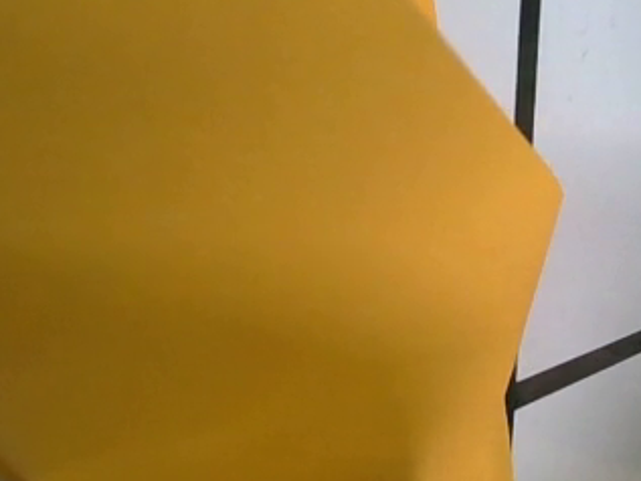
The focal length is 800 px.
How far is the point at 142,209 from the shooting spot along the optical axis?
0.063 meters

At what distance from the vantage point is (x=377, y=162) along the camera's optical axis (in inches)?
3.04

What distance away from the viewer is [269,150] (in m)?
0.070

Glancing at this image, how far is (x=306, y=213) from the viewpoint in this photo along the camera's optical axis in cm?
7.3

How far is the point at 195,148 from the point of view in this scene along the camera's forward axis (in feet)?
0.213

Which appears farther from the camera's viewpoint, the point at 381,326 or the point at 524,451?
the point at 524,451

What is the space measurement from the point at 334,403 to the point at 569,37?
54 millimetres

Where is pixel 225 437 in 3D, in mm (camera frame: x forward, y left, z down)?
(73, 9, 18)

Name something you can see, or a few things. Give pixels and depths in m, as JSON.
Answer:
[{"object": "paper", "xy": [162, 193], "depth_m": 0.064}]

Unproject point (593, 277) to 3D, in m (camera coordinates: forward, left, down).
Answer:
(0.112, -0.039, 0.005)

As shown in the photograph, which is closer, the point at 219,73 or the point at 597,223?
the point at 219,73

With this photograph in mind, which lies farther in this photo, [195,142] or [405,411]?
[405,411]

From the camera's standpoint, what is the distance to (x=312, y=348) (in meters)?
0.077

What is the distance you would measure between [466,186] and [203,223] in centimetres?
3.2

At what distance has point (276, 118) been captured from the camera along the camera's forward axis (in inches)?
2.72

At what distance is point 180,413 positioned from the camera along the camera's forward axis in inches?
2.75

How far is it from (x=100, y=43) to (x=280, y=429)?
3.8cm
